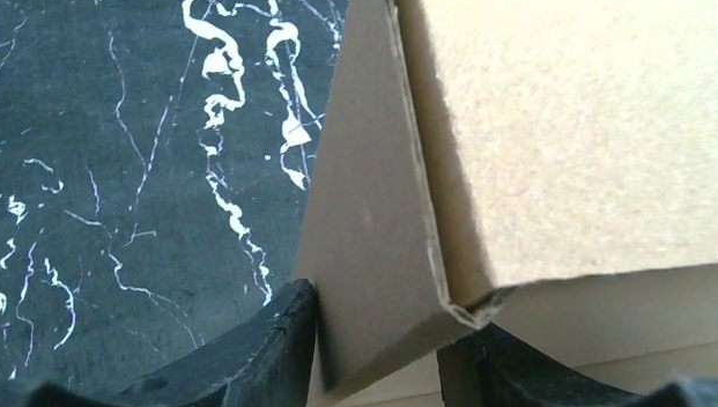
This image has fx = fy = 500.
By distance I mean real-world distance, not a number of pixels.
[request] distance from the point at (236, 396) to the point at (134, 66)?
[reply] about 25.3cm
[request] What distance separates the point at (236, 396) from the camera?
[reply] about 7.1cm
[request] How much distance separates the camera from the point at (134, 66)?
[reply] about 27.8cm
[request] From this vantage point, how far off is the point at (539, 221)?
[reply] about 6.0cm
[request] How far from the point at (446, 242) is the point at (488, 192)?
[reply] about 0.9cm
